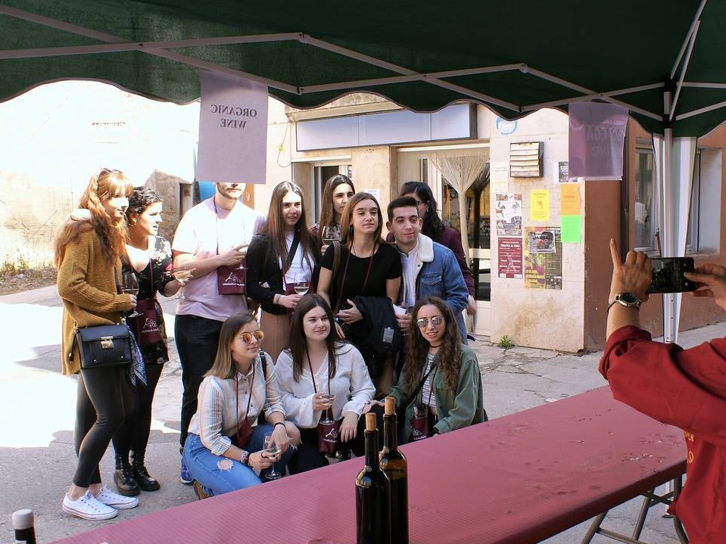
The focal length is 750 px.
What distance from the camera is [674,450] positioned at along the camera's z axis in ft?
8.75

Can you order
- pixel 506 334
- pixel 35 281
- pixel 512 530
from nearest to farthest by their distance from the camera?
pixel 512 530 → pixel 506 334 → pixel 35 281

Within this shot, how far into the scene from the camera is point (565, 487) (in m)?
2.32

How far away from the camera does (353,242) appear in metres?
4.41

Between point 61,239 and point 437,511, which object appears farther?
point 61,239

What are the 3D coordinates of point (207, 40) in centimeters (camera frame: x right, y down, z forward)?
(-60, -90, 298)

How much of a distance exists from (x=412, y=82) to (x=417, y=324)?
4.15 ft

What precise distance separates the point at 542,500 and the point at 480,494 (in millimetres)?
190

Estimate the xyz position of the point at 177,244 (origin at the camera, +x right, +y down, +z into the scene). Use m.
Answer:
(-1.12, -0.17, 4.61)

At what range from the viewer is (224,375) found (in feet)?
12.4

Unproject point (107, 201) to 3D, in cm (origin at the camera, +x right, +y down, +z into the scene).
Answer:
(-131, -36, 395)

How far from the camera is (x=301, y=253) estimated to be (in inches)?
180

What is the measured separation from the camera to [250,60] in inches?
130

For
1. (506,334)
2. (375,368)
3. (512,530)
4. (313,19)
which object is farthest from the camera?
(506,334)

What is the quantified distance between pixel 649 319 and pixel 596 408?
5818mm

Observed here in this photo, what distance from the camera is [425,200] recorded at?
17.5ft

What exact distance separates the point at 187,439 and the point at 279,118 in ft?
24.1

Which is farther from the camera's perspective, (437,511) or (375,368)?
(375,368)

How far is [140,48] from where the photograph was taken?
2.88 m

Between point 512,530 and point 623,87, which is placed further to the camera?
point 623,87

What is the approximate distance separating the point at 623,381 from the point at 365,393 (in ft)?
8.73

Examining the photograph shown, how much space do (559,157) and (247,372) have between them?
513 centimetres

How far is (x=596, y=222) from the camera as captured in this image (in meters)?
7.83
